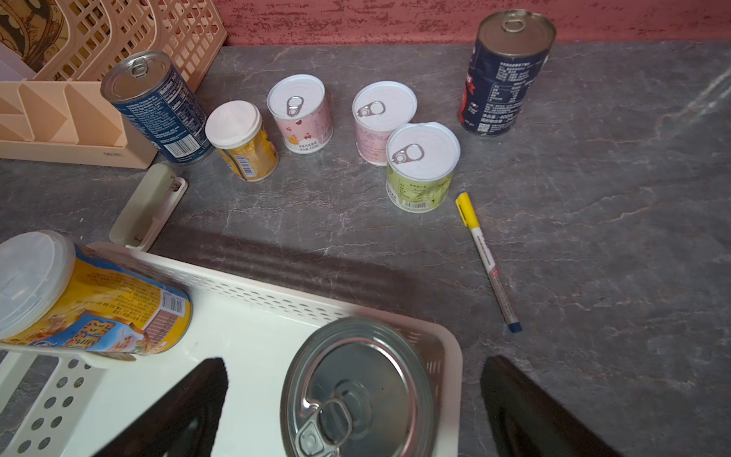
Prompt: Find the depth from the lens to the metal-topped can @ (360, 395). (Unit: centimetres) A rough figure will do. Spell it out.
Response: sixteen centimetres

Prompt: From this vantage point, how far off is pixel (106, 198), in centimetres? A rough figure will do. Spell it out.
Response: thirty-seven centimetres

